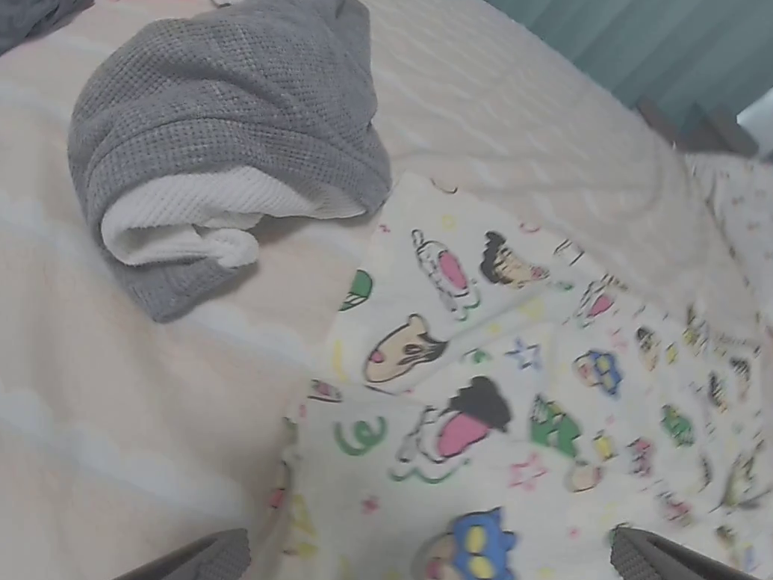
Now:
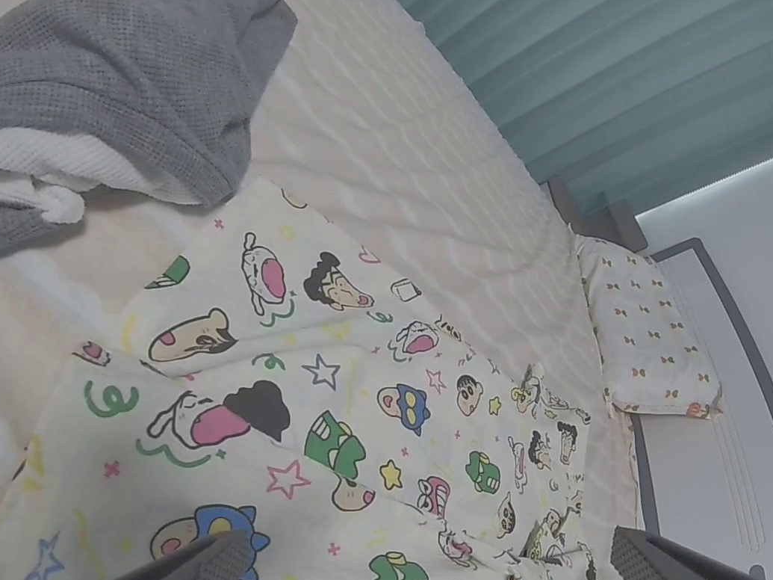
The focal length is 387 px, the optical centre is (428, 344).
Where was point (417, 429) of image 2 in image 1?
[615, 393]
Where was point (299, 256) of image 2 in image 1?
[467, 242]
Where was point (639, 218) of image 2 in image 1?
[741, 119]
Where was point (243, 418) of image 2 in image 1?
[480, 421]
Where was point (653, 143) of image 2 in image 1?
[734, 38]
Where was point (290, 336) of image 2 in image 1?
[492, 326]
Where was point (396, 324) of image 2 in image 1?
[578, 289]
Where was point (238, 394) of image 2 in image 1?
[460, 396]
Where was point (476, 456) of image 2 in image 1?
[667, 410]
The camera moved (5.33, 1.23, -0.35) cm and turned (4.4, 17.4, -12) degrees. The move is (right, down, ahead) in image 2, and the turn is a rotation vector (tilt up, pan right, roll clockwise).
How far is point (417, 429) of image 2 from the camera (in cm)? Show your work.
In image 1: (615, 393)
Lens distortion: too large to triangulate
Depth ≈ 32.3 cm
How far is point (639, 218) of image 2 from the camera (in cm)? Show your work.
In image 1: (741, 119)
Lens distortion: too large to triangulate
Depth ≈ 160.2 cm
